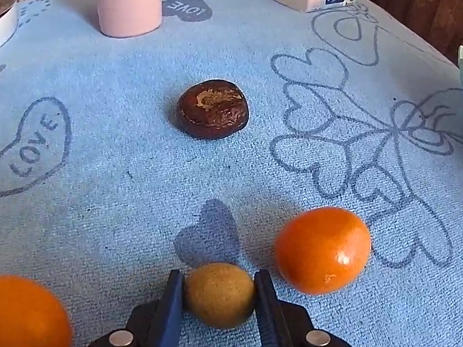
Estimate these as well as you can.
Query: hey, quick one: if someone slid the dark round fruit at (213, 110) over to the small brown fruit at (220, 296), would it be getting closer to the camera or farther from it?
Result: closer
Query: Tell me which way the orange at (322, 250) should move sideways to be centred in the frame.
Result: left
Query: For a robot that picked up the orange at (322, 250), which way would it carry it to reach the dark round fruit at (213, 110), left or right in the frame?
Result: left
Query: Which horizontal direction in the frame leads the small brown fruit at (220, 296) to the orange at (322, 250)?
Result: right
Query: On the screen, which way vertically is the orange at (322, 250) from the dark round fruit at (213, 110)? Up or down?
Result: down
Query: Considering the gripper fingers open to 7 cm, is the dark round fruit at (213, 110) narrow enough to fit between them? (Y/N)
Result: Y.
Query: depth check: moving the orange at (322, 250) to the dark round fruit at (213, 110), does it go closer to the camera or farther from it?
Result: farther
Query: On screen, must the small brown fruit at (220, 296) move down or up to reach the dark round fruit at (213, 110)?
Result: up
